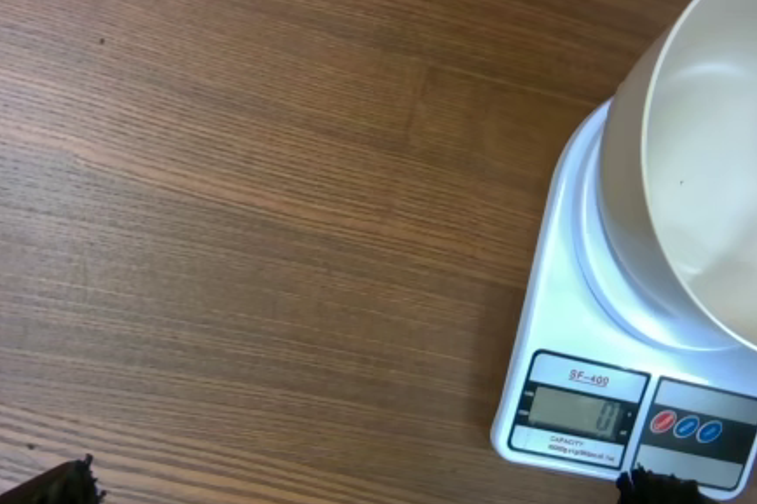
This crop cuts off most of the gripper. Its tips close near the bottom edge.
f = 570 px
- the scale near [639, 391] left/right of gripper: Right
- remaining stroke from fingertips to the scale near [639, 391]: 0.177 m
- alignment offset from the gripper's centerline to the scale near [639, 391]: Right: 0.140 m and down: 0.104 m
